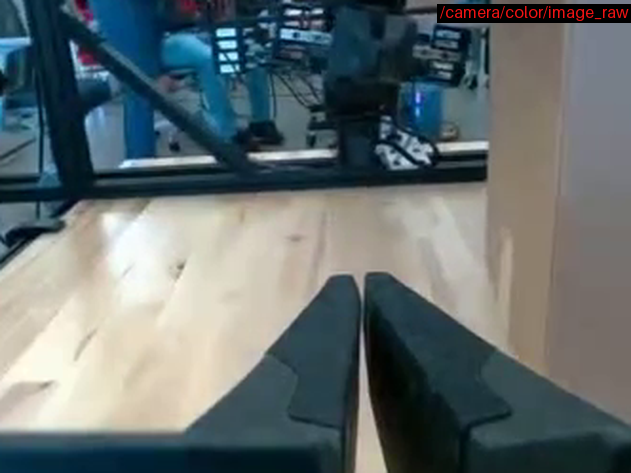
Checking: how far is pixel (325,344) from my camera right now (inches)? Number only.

3.1

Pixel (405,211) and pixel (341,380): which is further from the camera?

pixel (405,211)

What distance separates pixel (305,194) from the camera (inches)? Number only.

29.3

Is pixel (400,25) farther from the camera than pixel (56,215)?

No

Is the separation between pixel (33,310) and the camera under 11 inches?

No

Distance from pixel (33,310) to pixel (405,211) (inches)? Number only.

14.9

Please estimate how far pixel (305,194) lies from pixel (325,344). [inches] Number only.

26.3

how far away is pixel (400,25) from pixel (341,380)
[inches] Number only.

21.2

